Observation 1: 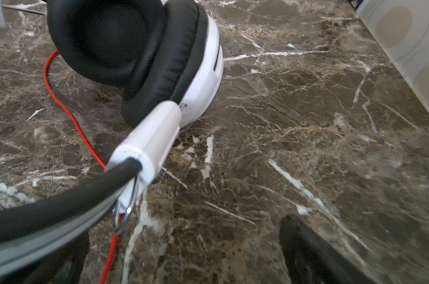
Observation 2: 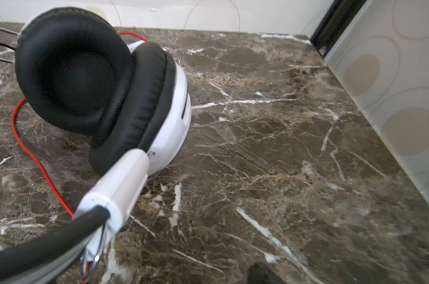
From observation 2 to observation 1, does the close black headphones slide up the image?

Yes.

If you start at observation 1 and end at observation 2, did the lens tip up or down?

Up.

